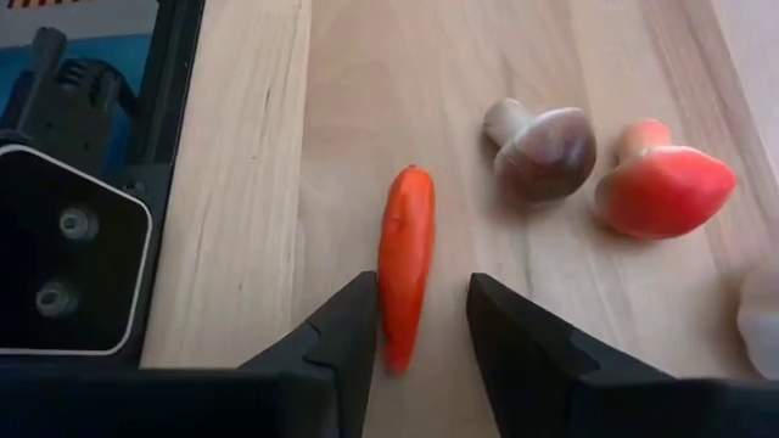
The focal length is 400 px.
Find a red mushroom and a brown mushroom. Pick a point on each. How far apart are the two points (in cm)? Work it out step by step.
Red mushroom: at (663, 187), depth ≈ 8.9 cm
Brown mushroom: at (542, 151), depth ≈ 9.3 cm
Gap in the image plane ≈ 2.8 cm
Depth gap = 9.3 − 8.9 = 0.4 cm
Distance = √(gap in the image plane² + depth gap²) = √(2.8² + 0.4²) = 2.8 cm
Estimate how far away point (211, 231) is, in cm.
11.1
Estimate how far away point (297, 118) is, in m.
0.120
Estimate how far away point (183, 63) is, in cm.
12.7
